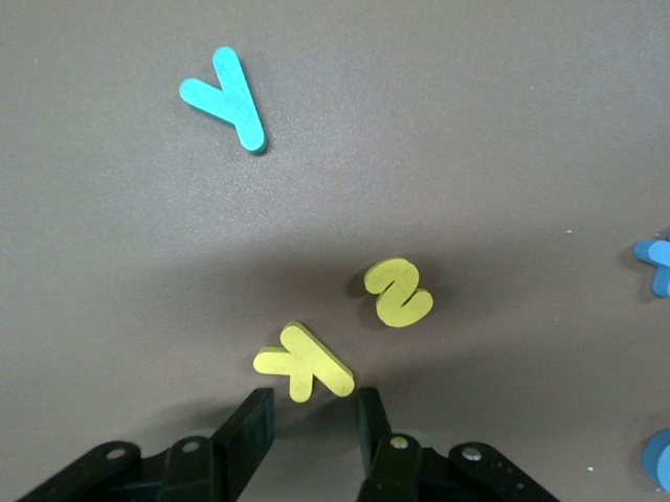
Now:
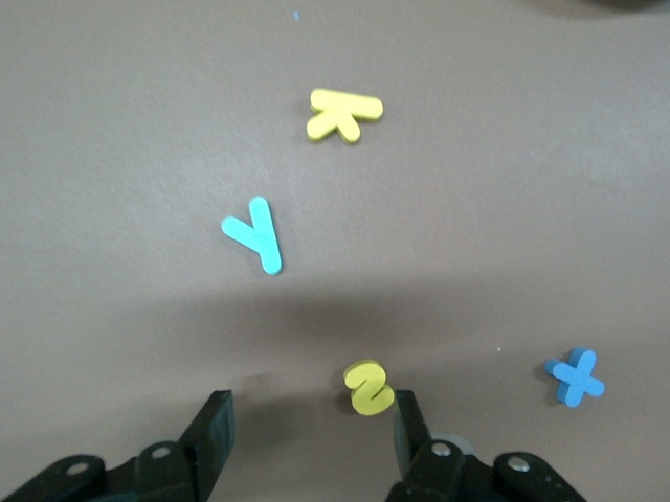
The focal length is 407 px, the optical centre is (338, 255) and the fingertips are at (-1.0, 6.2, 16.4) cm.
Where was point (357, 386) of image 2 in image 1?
[382, 290]
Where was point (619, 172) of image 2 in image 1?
out of view
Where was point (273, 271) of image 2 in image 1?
[256, 147]
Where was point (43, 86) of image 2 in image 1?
out of view
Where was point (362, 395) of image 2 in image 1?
[390, 302]
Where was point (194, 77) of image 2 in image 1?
out of view
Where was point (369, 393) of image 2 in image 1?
[398, 299]
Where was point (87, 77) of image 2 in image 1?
out of view
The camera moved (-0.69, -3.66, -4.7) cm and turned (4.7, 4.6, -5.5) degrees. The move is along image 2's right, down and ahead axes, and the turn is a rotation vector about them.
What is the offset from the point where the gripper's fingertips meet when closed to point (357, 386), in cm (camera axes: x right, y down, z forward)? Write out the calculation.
In image 1: (382, 290)
Lens distortion: small
With the camera's turn undone = (382, 290) rotated by (-4.7, -4.6, 5.5) degrees = (344, 326)
Disparity in y = 326 − 386 = -60 px
Pixels from centre = 326 − 255 = 71 px
Depth = (focal length × move down − pixels from centre × move ahead) / disparity = (407 × (-3.66) − 71 × (-4.7)) / (-60) = (-1489.62 − (-333.7)) / (-60) = -1155.92 / (-60) = 19.3 cm
Right of the camera = (x − centre x) × depth / focal length = (357 − 338) × 19.3 / 407 = 0.9 cm
Down from the camera = (y − centre y) × depth / focal length = (386 − 255) × 19.3 / 407 = 6.2 cm
Offset = (right, down, depth) − fingertips = (0.9, 6.2, 19.3) − (-1.0, 6.2, 16.4) = (1.9, 0.0, 2.9) cm
If I closed now, would that point be between the fingertips? no
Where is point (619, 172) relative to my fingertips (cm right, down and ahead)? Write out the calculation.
In image 1: out of view, so can't triangulate
Depth by eye ≈ 21.4 cm
Right of the camera ≈ 15.0 cm
Down from the camera ≈ -4.5 cm
Offset = (right, down, depth) − fingertips = (15.0, -4.5, 21.4) − (-1.0, 6.2, 16.4) = (16.0, -10.7, 5.0) cm
If I closed now, would that point be between the fingertips? no
